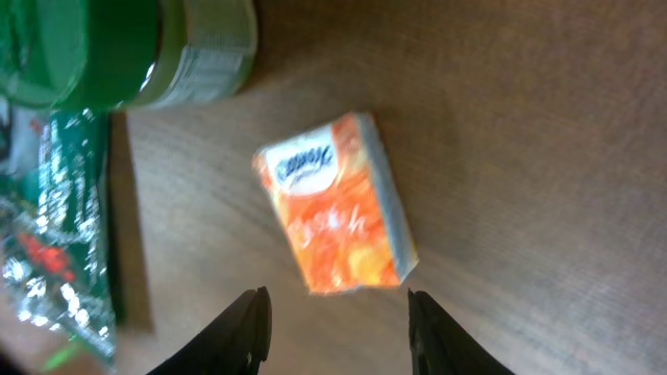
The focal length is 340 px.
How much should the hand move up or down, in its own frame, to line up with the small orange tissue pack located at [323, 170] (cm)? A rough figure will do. 2 cm up
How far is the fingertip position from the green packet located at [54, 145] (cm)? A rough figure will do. 22 cm
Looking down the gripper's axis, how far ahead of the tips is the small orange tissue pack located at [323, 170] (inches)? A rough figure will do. 2 in
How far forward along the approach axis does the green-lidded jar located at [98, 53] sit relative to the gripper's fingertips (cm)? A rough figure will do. 3 cm
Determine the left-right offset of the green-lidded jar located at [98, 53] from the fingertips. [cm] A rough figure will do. 7 cm to the left
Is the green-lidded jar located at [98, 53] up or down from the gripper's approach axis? up
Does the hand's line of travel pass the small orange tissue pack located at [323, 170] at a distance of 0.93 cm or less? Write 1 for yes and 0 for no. 0
